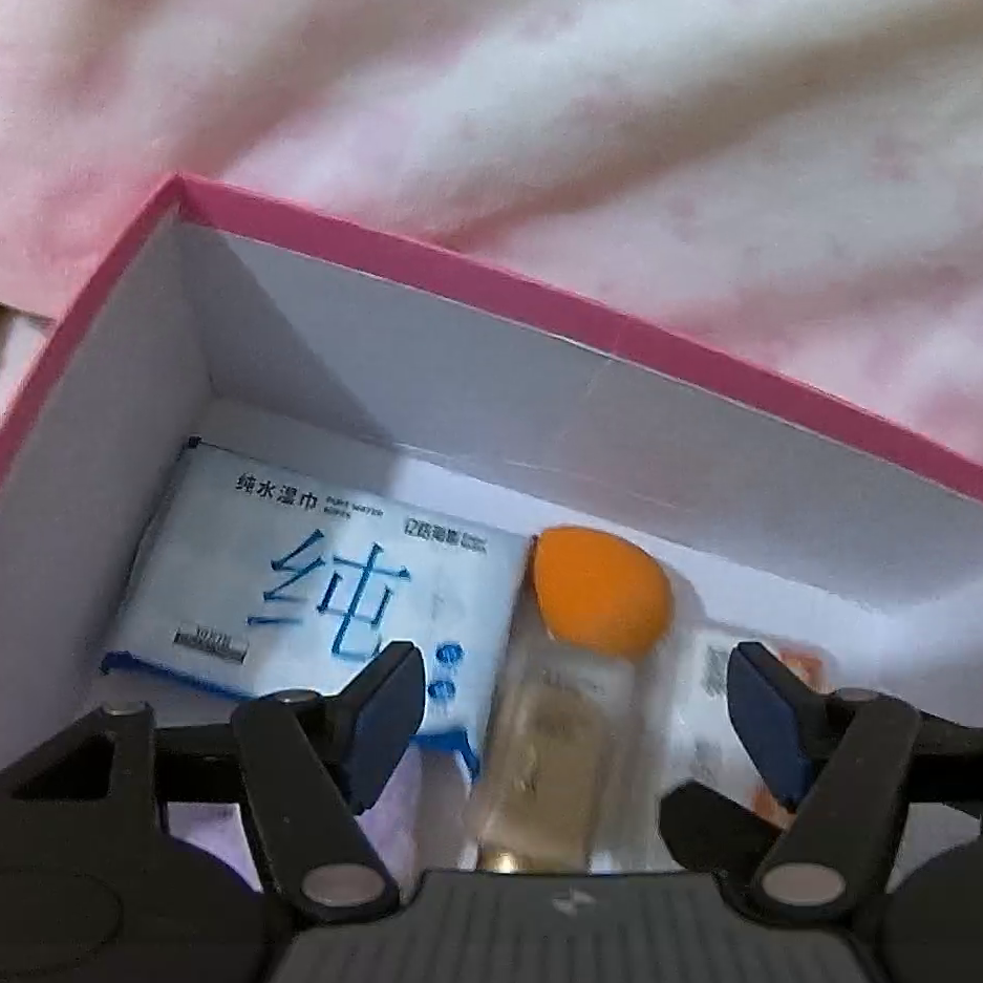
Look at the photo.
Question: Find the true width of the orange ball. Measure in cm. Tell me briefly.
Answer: Something like 4.4 centimeters.

